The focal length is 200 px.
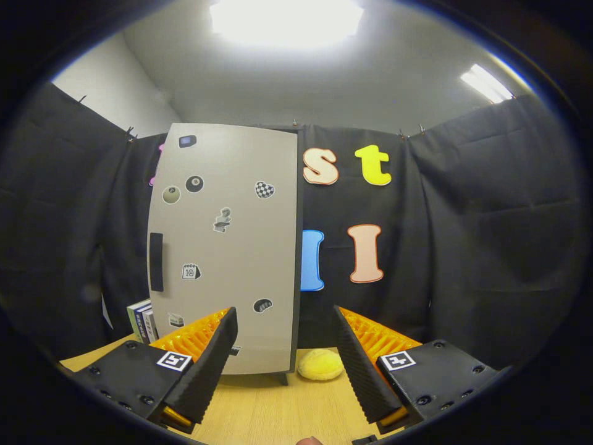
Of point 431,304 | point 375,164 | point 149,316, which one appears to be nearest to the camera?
point 149,316

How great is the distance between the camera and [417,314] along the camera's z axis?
70.5 centimetres

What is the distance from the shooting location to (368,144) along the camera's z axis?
0.958m

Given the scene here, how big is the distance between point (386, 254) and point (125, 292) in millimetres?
1417

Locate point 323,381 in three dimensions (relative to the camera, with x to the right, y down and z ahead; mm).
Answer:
(100, 612, 474)

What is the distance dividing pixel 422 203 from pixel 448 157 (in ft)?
0.993

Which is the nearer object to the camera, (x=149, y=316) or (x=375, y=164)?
(x=149, y=316)

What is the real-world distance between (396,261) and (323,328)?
46.6 cm

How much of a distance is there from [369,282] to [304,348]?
1.484 ft

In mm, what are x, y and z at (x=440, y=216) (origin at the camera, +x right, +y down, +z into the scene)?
(640, -37, 734)

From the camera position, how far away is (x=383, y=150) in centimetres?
94.6

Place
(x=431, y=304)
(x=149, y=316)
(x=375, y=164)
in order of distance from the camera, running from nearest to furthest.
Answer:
(x=149, y=316) < (x=431, y=304) < (x=375, y=164)

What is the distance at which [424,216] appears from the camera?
2.638 ft

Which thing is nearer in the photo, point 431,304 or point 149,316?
point 149,316

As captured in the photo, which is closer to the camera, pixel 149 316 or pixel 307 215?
pixel 149 316

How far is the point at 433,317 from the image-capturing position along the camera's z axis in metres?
0.635

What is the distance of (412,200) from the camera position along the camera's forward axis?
845 millimetres

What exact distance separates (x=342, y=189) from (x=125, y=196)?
124.8 cm

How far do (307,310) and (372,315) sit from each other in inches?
11.96

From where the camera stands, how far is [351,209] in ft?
2.873

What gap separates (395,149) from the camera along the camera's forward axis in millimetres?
945

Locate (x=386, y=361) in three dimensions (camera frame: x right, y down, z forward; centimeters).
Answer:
(4.1, 7.0, 6.2)

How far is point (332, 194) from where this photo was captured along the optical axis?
2.923ft
